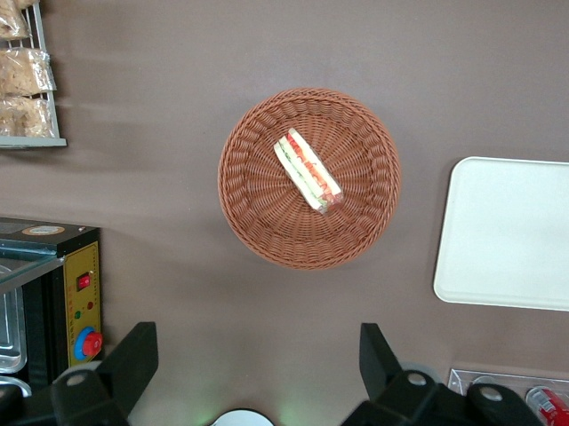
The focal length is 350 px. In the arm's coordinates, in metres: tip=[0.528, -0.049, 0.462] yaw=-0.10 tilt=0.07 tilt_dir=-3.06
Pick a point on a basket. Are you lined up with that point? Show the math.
Basket: pixel (258, 226)
Where the gripper would land: (295, 201)
Error right in the picture ≈ -0.065 m
Error up in the picture ≈ -0.043 m
Picture right, in the arm's axes = (cos(yaw), sin(yaw)) = (cos(-0.10), sin(-0.10)) = (0.995, -0.100)
Picture up, in the arm's axes = (-sin(yaw), cos(yaw)) = (0.100, 0.995)
Move = error right × picture right + error up × picture up = -0.065 × (0.995, -0.100) + (-0.043) × (0.100, 0.995) = (-0.069, -0.036) m
New position = tip + move = (0.528, -0.049) + (-0.069, -0.036) = (0.459, -0.085) m
Length of the move = √((-0.069)² + (-0.036)²) = 0.078 m
Lined up (within 0.02 m)? 0.078 ≥ 0.02, so no
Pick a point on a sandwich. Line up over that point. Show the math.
Sandwich: pixel (307, 171)
Where the gripper would land: (295, 201)
Error right in the picture ≈ 0.020 m
Error up in the picture ≈ 0.056 m
Picture right, in the arm's axes = (cos(yaw), sin(yaw)) = (cos(-0.10), sin(-0.10)) = (0.995, -0.100)
Picture up, in the arm's axes = (-sin(yaw), cos(yaw)) = (0.100, 0.995)
Move = error right × picture right + error up × picture up = 0.020 × (0.995, -0.100) + 0.056 × (0.100, 0.995) = (0.026, 0.054) m
New position = tip + move = (0.528, -0.049) + (0.026, 0.054) = (0.554, 0.005) m
Length of the move = √(0.026² + 0.054²) = 0.060 m
Already lined up (within 0.02 m)? 0.060 ≥ 0.02, so no
